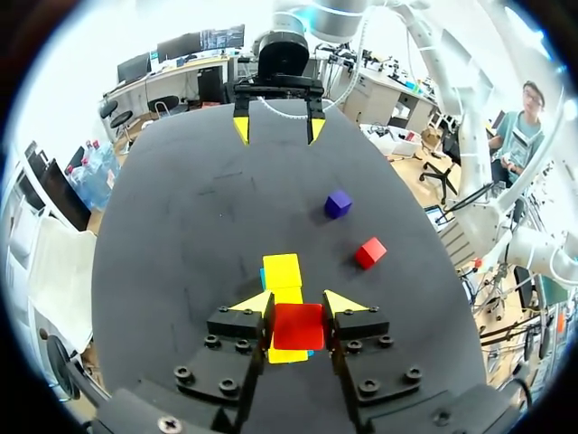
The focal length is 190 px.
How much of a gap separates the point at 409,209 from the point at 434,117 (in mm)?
4589

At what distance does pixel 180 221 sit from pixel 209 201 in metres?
0.063

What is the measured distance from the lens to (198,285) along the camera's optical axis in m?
0.219

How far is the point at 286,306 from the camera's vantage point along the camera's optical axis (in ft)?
0.361

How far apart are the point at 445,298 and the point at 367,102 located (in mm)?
1873

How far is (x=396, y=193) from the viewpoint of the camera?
1.220ft

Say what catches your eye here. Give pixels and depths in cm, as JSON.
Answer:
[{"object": "red cube", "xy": [298, 326], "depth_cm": 10.2}]

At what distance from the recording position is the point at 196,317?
0.195 m

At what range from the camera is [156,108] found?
3.321 feet

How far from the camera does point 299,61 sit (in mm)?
199

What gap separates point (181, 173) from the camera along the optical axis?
1.068ft

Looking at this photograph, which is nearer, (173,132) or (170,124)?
(173,132)

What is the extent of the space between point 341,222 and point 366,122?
73.59 inches

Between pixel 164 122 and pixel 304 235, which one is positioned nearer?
pixel 304 235

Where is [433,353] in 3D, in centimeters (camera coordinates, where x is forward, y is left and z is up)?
(18.9, -21.9, -21.4)

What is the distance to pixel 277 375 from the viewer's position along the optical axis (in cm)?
17.0

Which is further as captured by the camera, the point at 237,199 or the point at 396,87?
the point at 396,87

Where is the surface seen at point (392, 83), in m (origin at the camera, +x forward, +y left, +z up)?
(1.490, -1.038, 1.511)
